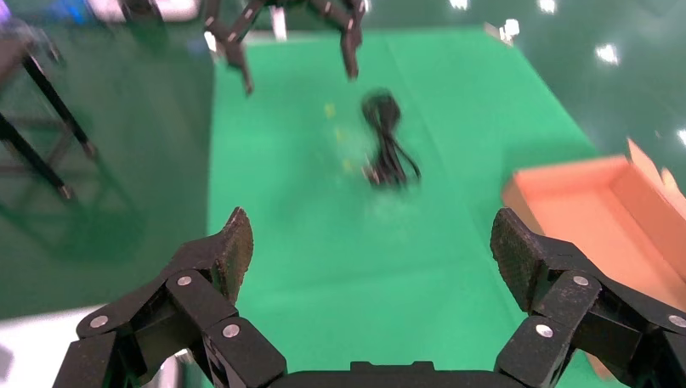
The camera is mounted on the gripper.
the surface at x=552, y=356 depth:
0.073 metres
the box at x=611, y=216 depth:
0.509 metres
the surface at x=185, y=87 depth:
1.720 metres
